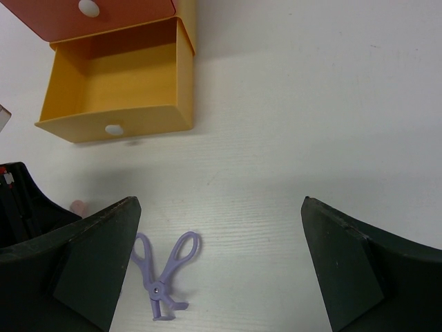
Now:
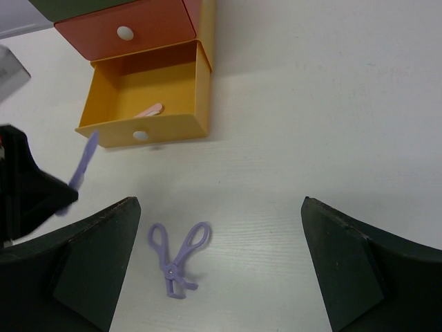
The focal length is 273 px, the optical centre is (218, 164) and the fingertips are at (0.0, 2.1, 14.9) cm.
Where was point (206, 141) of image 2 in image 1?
[190, 135]
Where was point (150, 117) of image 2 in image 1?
[125, 108]
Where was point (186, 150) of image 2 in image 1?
[168, 146]
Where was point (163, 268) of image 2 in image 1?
[147, 287]
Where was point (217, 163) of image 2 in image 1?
[204, 161]
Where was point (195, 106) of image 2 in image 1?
[176, 95]
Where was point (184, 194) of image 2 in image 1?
[168, 198]
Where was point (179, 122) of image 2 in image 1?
[158, 114]
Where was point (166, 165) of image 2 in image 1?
[146, 164]
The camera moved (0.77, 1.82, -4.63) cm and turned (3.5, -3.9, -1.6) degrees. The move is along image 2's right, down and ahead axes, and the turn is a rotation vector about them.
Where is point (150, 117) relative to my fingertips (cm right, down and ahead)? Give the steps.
Same point in image 1: (125, 108)
Lens distortion: small
Corrected for the turn = (125, 108) rotated by (-3.5, 3.9, 1.6) degrees = (147, 124)
Shift in y = 124 - 117 = 7 px, too small to triangulate
Estimated depth ≈ 35.4 cm
Right of the camera = (x - centre x) × depth / focal length = (150 - 218) × 35.4 / 273 = -8.8 cm
Down from the camera = (y - centre y) × depth / focal length = (117 - 164) × 35.4 / 273 = -6.1 cm
From the fingertips = (right, down, depth) - fingertips = (-8.8, -6.1, 35.4) - (0.0, 2.1, 14.9) = (-8.8, -8.2, 20.5) cm
Would closing now pinch that exact spot? no
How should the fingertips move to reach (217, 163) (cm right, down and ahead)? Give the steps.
Same point in image 1: (204, 161)
Lens distortion: small
Corrected for the turn = (204, 161) rotated by (-3.5, 3.9, 1.6) degrees = (222, 178)
Shift in y = 178 - 163 = 15 px
Pixels from centre = 178 - 164 = 14 px
Depth = (focal length × move down - pixels from centre × move ahead) / shift = (273 × 1.82 - 14 × (-4.63)) / 15 = (496.86 - (-64.82)) / 15 = 561.68 / 15 = 37.4 cm
Right of the camera = (x - centre x) × depth / focal length = (217 - 218) × 37.4 / 273 = -0.1 cm
Down from the camera = (y - centre y) × depth / focal length = (163 - 164) × 37.4 / 273 = -0.1 cm
From the fingertips = (right, down, depth) - fingertips = (-0.1, -0.1, 37.4) - (0.0, 2.1, 14.9) = (-0.1, -2.2, 22.5) cm
Would closing now pinch that exact spot? no
